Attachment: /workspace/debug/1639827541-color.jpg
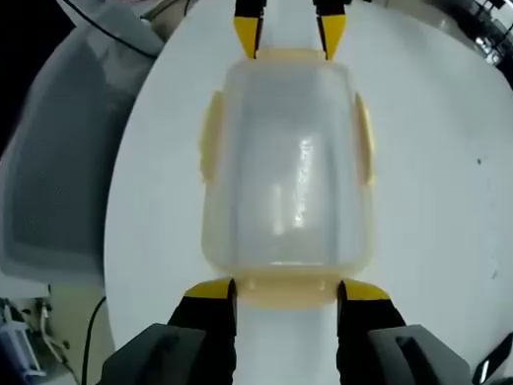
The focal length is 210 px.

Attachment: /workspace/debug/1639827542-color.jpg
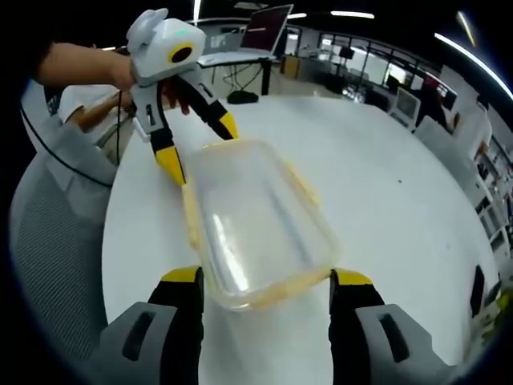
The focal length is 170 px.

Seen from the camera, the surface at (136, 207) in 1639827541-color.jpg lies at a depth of 22.6 cm.
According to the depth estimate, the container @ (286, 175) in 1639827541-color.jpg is 18.2 cm from the camera.
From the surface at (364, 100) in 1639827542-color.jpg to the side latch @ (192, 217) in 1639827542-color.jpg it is 457.1 cm.
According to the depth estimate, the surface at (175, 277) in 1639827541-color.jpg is 20.2 cm from the camera.
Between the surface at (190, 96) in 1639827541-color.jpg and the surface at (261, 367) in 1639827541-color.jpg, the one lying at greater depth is the surface at (190, 96) in 1639827541-color.jpg.
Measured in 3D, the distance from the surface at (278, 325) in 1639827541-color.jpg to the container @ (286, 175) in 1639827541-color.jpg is 15.1 cm.
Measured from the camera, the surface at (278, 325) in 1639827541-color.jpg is 18.1 cm away.
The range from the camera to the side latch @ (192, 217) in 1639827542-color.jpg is 14.2 cm.
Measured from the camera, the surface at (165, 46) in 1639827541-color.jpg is 30.6 cm away.
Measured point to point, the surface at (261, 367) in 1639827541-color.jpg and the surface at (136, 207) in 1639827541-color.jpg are 23.3 cm apart.
